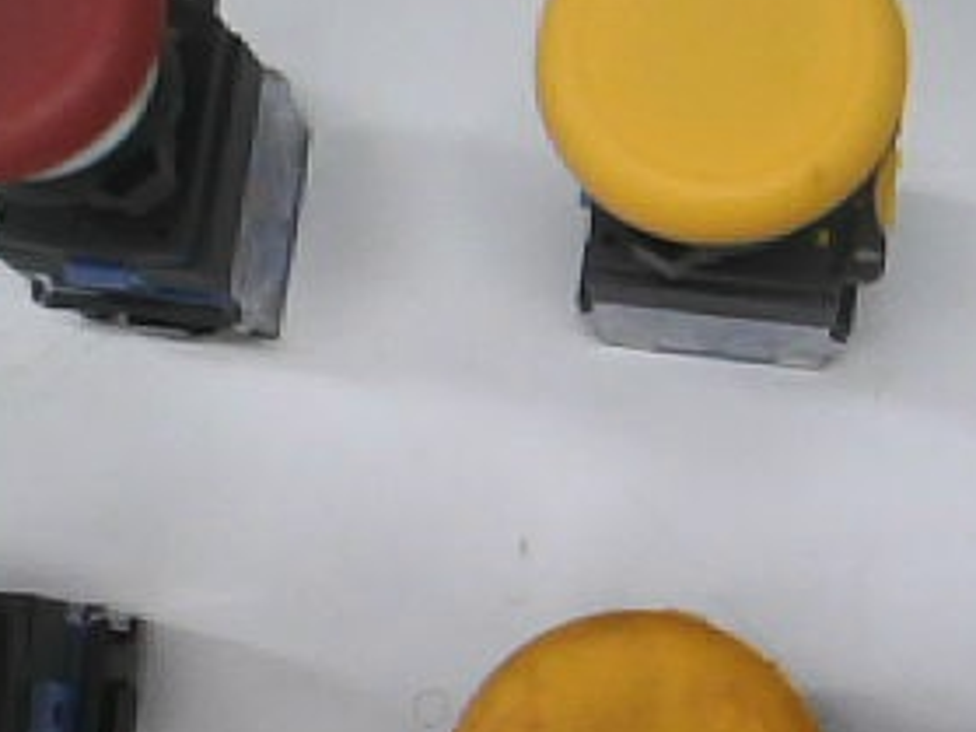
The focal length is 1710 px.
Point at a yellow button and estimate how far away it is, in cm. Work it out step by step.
Position in the image: (722, 36)
Endpoints: (540, 64), (904, 64)
Span in pixels = 904 − 540 = 364 px
Actual span ≈ 3.7 cm
Distance from the camera = focal length × actual span / span in pixels = 1710 × 3.7 / 364 = 17.4 cm
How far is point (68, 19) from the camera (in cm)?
17.8
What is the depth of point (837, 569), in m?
0.242
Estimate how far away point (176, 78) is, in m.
0.202
